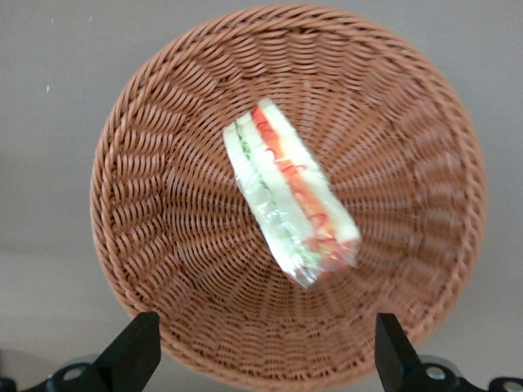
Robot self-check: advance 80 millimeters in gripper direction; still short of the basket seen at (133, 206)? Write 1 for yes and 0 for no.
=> 1
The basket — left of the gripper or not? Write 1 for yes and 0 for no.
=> 1
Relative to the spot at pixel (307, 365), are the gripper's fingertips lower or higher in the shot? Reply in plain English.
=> In the shot, the gripper's fingertips appear higher than the spot at pixel (307, 365).
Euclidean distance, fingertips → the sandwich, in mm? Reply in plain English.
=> 75 millimeters, roughly.
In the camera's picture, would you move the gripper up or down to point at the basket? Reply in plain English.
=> Up in the wrist-cam view.
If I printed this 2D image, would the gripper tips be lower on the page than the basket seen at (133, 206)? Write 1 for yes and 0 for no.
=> 1.
